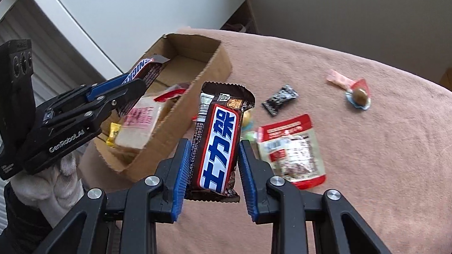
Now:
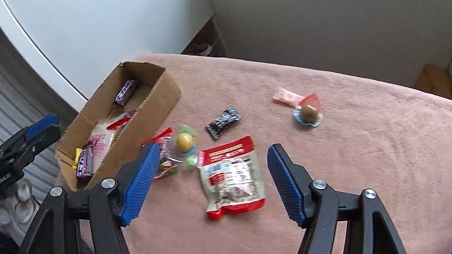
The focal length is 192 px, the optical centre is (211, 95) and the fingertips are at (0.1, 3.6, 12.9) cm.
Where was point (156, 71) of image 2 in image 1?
[208, 44]
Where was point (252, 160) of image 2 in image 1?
[310, 138]
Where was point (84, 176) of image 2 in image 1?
[126, 152]
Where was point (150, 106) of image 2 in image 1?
[206, 79]
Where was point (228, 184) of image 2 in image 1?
[290, 160]
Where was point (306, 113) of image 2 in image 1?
[357, 96]
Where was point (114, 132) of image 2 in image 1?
[163, 104]
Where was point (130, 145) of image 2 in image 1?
[184, 118]
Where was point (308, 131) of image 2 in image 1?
[359, 114]
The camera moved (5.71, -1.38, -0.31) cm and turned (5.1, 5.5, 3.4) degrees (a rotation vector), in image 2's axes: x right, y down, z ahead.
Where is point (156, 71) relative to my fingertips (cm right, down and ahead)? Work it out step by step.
In image 1: (208, 44)
Lens distortion: too large to triangulate
Depth ≈ 33.4 cm
Right of the camera ≈ -9.8 cm
Down from the camera ≈ -4.4 cm
From the fingertips = (right, down, depth) - fingertips = (-9.8, -4.4, 33.4) - (0.1, 3.6, 12.9) = (-9.9, -8.0, 20.5) cm
Would closing now pinch that exact spot? no
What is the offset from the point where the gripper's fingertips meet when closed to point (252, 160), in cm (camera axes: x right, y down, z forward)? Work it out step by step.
In image 1: (310, 138)
Lens distortion: too large to triangulate
Depth ≈ 22.3 cm
Right of the camera ≈ 5.1 cm
Down from the camera ≈ 8.0 cm
From the fingertips = (right, down, depth) - fingertips = (5.1, 8.0, 22.3) - (0.1, 3.6, 12.9) = (5.0, 4.4, 9.4) cm
Would closing now pinch that exact spot? no
